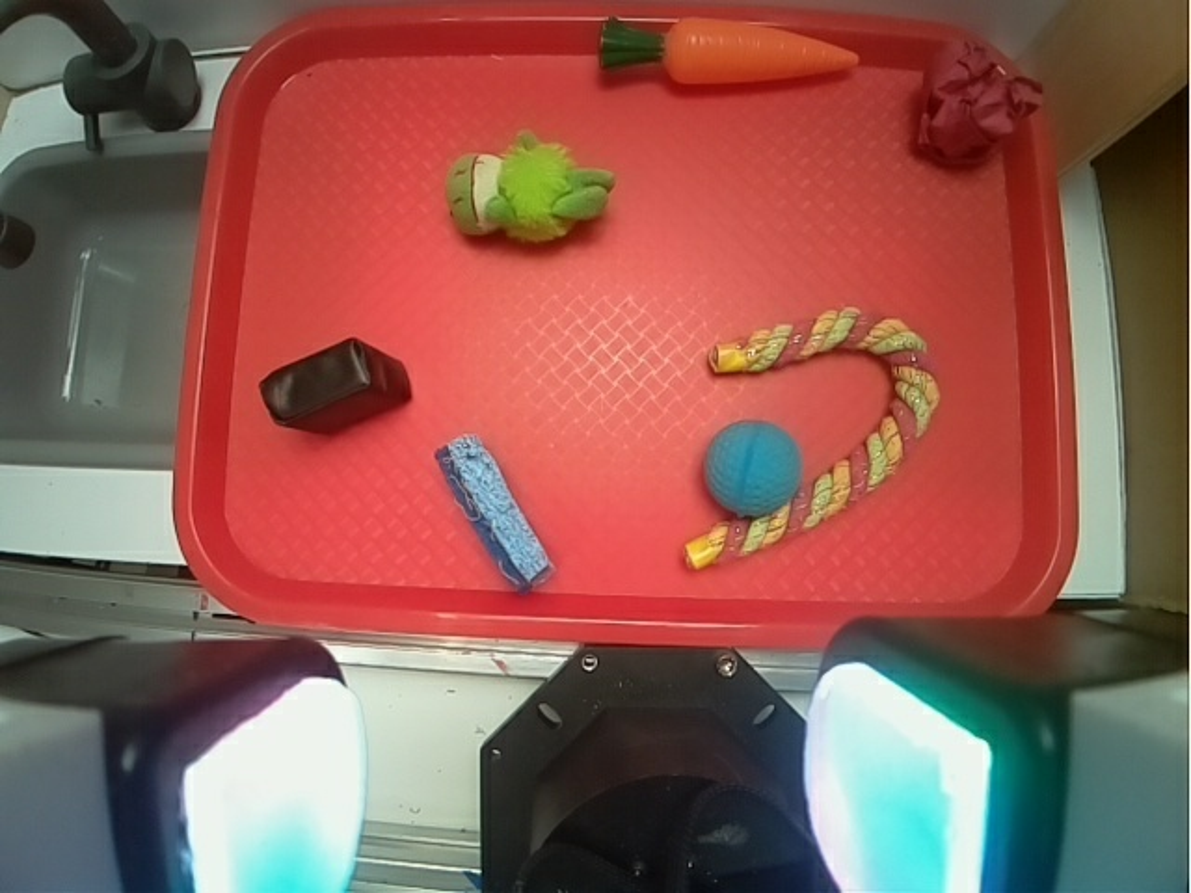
If this image were projected onto a thin screen and watched from in front of the screen, would the blue sponge appear to the left or right of the carrot?
Answer:
left
After a horizontal flip of the picture, which one should I tell a viewer is the rightmost, the blue sponge or the blue ball?
Answer:
the blue sponge
